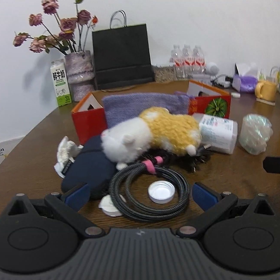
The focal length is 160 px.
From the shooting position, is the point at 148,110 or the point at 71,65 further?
the point at 71,65

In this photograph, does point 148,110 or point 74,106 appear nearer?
point 148,110

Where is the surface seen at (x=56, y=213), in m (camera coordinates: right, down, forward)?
(-0.047, 0.041, 0.074)

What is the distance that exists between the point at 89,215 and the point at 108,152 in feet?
0.268

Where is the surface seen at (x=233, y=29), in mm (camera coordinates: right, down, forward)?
(566, -684, 684)

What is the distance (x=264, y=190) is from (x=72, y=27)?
757 millimetres

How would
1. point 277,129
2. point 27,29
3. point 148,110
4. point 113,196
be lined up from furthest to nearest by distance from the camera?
point 27,29, point 277,129, point 148,110, point 113,196

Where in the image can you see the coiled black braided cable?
(134,210)

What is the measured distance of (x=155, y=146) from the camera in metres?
0.224

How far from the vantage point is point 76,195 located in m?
0.115

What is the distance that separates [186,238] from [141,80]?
2.353 feet

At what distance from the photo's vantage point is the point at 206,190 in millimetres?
112

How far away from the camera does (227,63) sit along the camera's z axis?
790mm

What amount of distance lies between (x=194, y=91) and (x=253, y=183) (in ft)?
1.179

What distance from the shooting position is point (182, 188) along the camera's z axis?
175mm

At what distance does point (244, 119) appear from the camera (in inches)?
8.82

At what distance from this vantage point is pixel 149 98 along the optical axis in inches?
9.89

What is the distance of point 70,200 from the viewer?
104mm
